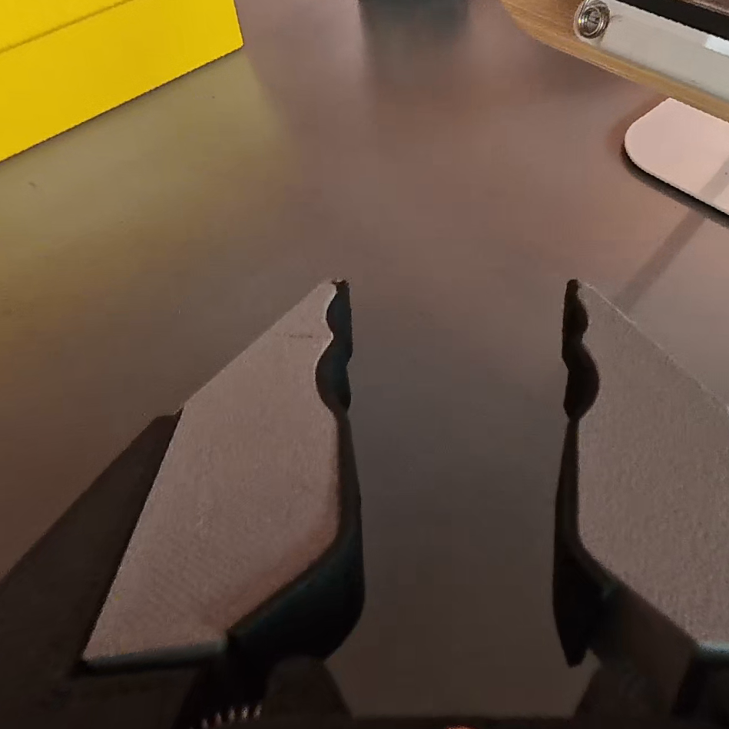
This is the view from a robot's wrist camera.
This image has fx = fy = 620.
camera proximity the surface at 396,316 vs the surface at 448,537: surface at 448,537
camera-to-surface at 201,157 distance (centimetres): 34.3
the surface at 566,4 z-depth (centimetres): 22.0
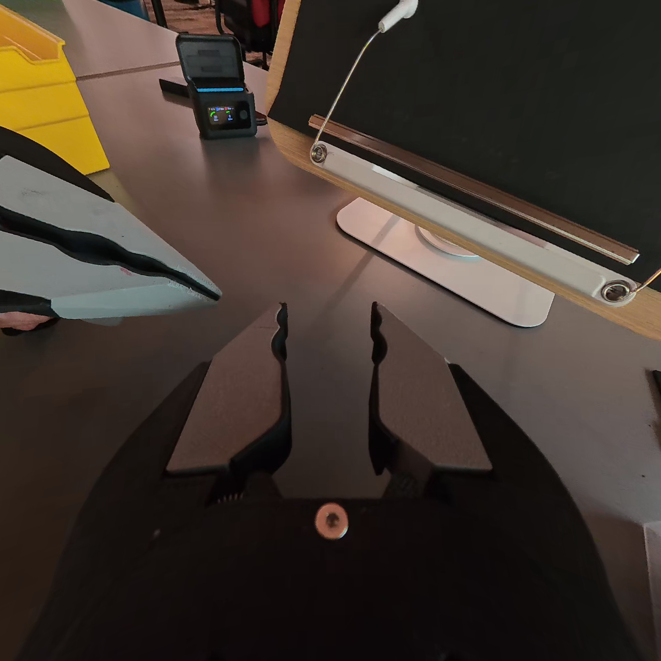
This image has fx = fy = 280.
camera proximity the surface at 311,464 vs the surface at 113,257: surface at 113,257
camera-to-surface at 321,380 distance (centimetres): 19.6
the surface at 470,90 z-depth (centimetres): 15.9
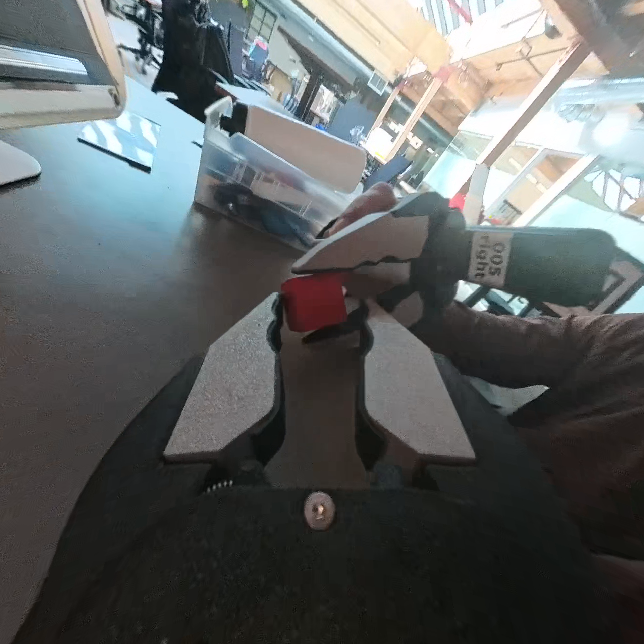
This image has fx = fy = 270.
camera proximity the surface at 476,55 vs the surface at 532,383: surface at 532,383
camera-to-surface at 464,373 distance (centimetres): 44.0
the surface at 106,382 z-depth (centimetres): 15.6
